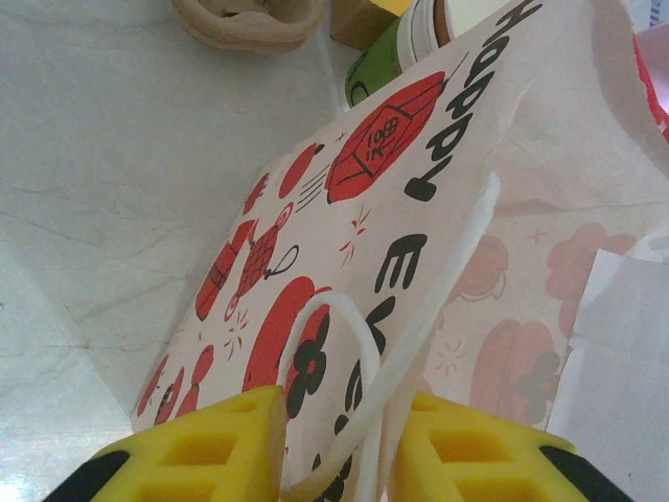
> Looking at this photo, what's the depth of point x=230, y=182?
About 31.3 cm
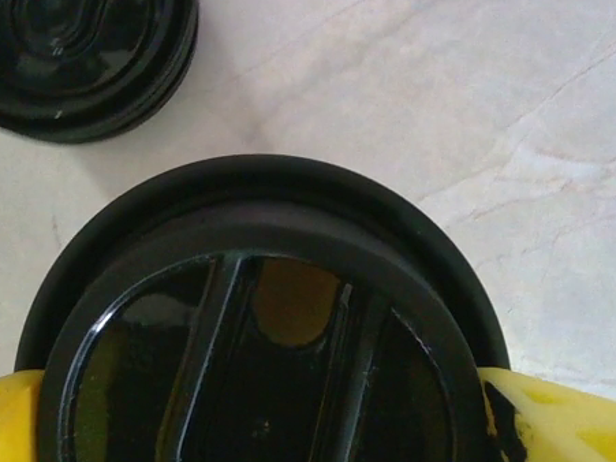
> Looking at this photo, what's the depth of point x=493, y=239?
About 20.9 cm
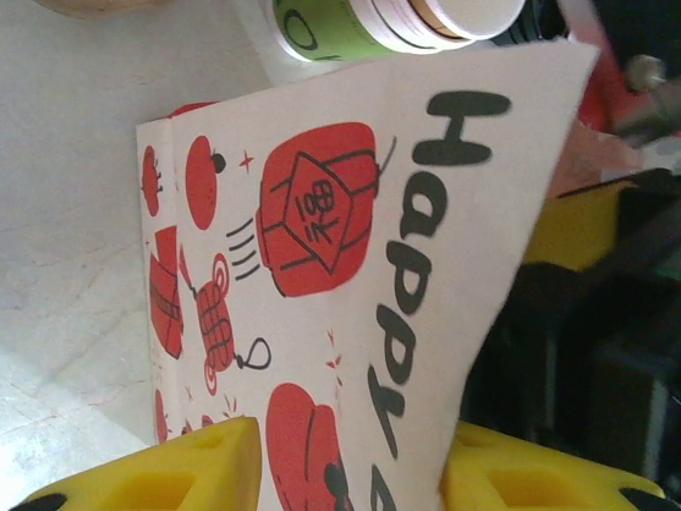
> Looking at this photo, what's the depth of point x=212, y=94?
About 29.8 cm
